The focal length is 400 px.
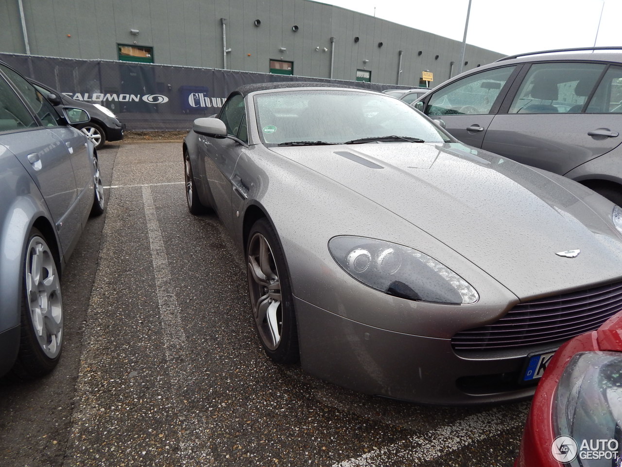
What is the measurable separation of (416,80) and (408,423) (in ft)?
85.8

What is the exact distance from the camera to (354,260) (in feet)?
4.88

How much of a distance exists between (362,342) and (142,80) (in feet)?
37.8

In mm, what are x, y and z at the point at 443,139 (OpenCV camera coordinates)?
(1003, -708, 3027)

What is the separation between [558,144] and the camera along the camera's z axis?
3023 millimetres

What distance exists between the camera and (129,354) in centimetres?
208

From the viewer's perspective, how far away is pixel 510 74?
3.58 meters

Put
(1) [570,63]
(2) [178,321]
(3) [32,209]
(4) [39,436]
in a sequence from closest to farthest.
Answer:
(4) [39,436] < (3) [32,209] < (2) [178,321] < (1) [570,63]

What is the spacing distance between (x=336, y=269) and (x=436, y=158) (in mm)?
1301

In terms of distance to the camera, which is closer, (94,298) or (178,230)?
(94,298)

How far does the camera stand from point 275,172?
2.14 metres

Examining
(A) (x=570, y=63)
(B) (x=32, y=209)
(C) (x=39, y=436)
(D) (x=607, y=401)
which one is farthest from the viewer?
(A) (x=570, y=63)

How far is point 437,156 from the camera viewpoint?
2496mm

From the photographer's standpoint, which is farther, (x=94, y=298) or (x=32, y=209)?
(x=94, y=298)

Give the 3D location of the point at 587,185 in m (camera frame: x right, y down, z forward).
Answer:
(2.01, -0.35, 2.91)

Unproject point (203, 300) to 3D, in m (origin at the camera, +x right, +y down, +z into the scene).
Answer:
(-0.71, 0.45, 2.64)

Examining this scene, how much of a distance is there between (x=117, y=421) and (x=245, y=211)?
1171 millimetres

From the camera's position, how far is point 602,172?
2.73 m

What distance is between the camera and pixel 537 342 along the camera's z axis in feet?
4.67

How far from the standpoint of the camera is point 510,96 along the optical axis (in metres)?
3.52

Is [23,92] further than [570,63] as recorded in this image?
No

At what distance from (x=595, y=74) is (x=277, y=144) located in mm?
2445

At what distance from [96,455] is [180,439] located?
0.30m
